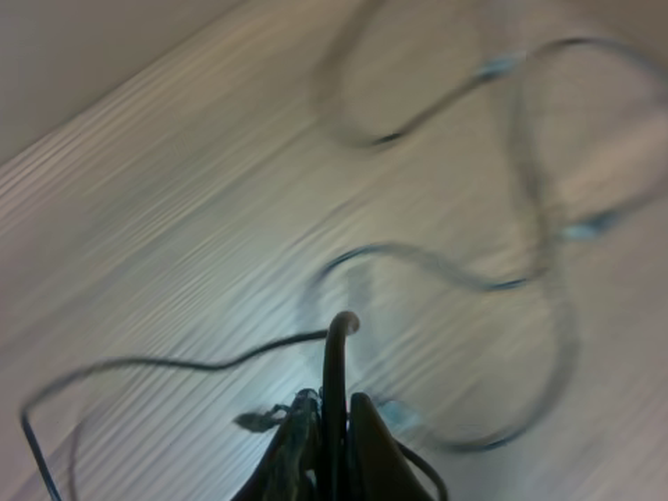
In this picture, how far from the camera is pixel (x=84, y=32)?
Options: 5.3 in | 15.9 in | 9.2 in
15.9 in
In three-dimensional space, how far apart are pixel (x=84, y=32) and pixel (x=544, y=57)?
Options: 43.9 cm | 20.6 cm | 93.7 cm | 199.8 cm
43.9 cm
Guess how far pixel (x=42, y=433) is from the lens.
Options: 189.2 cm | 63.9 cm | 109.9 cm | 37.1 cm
37.1 cm
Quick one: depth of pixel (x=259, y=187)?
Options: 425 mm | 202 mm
425 mm
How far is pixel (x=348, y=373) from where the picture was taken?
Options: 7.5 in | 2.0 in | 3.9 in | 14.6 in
14.6 in
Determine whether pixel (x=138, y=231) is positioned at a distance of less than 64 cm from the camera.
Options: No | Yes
Yes
